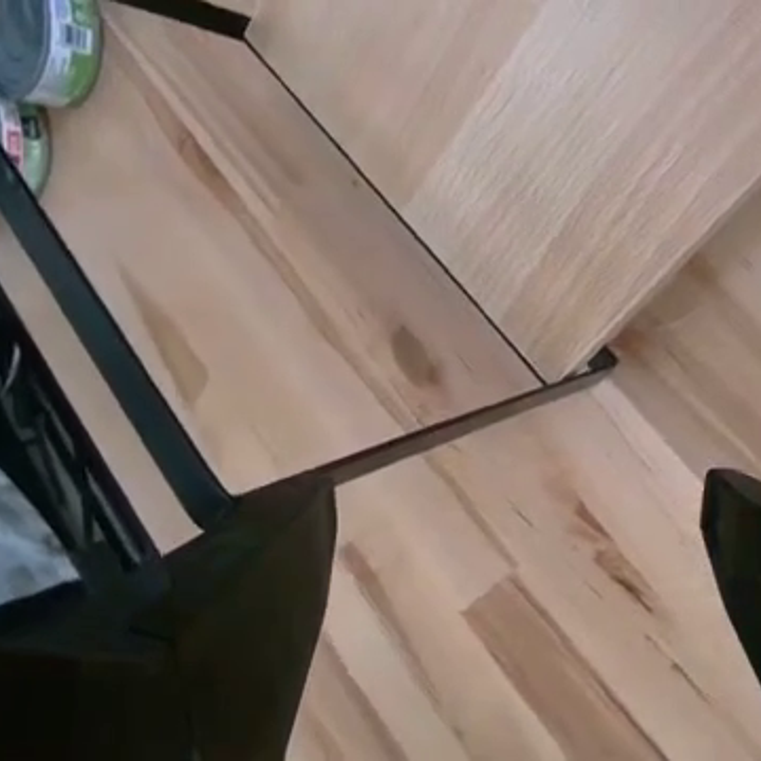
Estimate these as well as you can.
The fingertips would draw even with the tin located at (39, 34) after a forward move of 34 cm.
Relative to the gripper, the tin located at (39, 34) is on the left.
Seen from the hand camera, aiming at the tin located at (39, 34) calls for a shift up.
